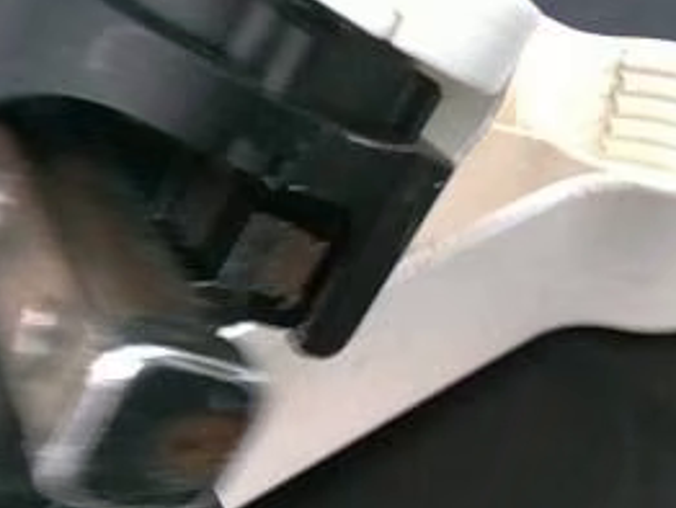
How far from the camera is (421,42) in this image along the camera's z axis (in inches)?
3.88

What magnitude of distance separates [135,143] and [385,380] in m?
0.12

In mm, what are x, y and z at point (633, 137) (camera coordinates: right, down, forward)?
(73, -29, 255)

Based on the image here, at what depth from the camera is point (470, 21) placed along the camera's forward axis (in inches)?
3.93

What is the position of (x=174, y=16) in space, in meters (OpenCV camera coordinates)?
(-0.013, -0.019, 0.092)

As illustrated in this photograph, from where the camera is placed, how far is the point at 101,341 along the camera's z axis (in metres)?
0.08

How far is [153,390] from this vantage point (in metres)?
0.08

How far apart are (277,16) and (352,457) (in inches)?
5.22

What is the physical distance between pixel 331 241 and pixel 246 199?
1.1 cm

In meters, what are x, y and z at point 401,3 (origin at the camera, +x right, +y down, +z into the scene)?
(0.006, -0.022, 0.096)

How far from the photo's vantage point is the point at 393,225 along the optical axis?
0.361 ft

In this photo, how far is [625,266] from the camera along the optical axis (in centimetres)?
22.3

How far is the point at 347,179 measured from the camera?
0.336ft

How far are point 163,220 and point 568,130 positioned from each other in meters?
0.17

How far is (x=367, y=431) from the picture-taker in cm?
21.3

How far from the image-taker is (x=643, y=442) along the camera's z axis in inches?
8.29

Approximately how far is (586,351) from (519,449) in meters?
0.03
